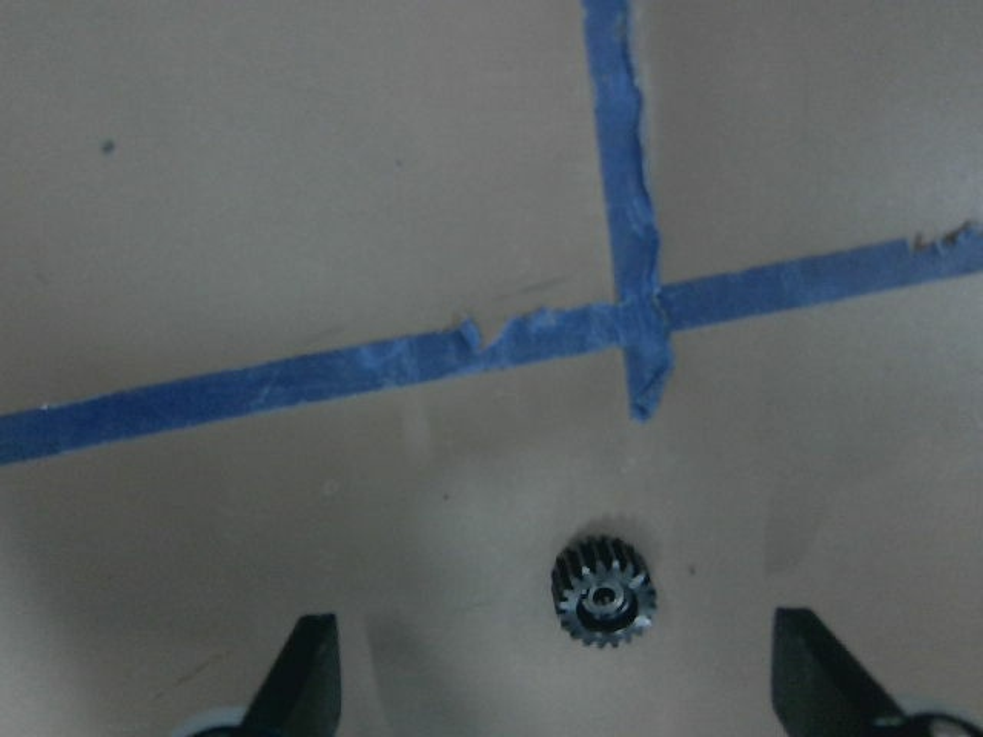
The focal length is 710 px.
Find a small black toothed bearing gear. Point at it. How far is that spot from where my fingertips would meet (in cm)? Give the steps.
Where the fingertips would meet: at (550, 626), depth ≈ 16.0 cm
Small black toothed bearing gear: at (602, 584), depth ≈ 15.4 cm
Ahead = object depth - fingertip depth = 15.4 - 16.0 = -0.6 cm
Right of the fingertips ≈ 1.1 cm
Down from the fingertips ≈ -1.1 cm
Straight-line distance = sqrt(ahead^2 + right^2 + down^2) = sqrt((-0.6)^2 + 1.1^2 + (-1.1)^2) = 1.7 cm
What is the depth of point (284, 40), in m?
0.13
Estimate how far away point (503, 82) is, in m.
0.13
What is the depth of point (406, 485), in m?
0.15
